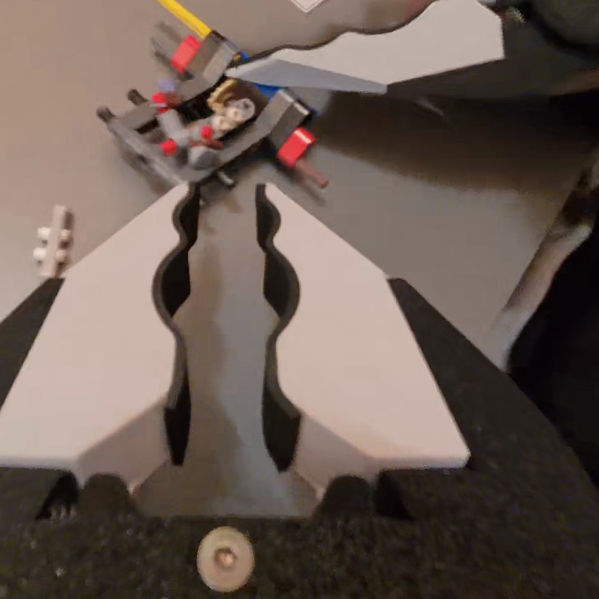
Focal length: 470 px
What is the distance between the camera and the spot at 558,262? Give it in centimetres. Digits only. 28.1
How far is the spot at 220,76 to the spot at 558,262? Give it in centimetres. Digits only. 21.1
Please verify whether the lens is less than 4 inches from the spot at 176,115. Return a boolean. false
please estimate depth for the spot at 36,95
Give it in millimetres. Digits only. 170
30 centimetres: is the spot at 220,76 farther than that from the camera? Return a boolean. false
